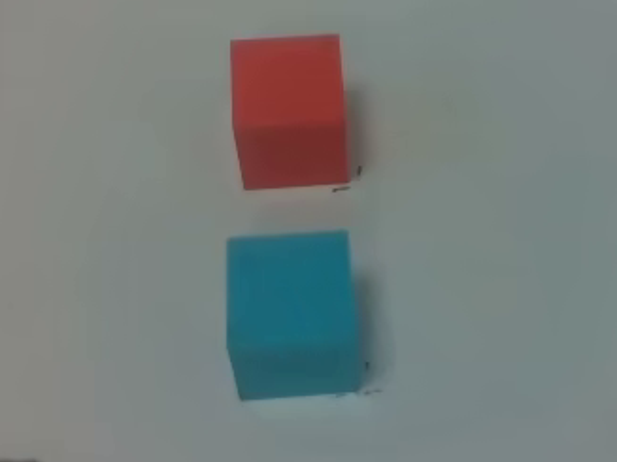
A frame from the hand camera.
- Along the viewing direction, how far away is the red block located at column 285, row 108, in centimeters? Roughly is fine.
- 40 centimeters
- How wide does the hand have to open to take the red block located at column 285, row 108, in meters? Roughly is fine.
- 0.04 meters
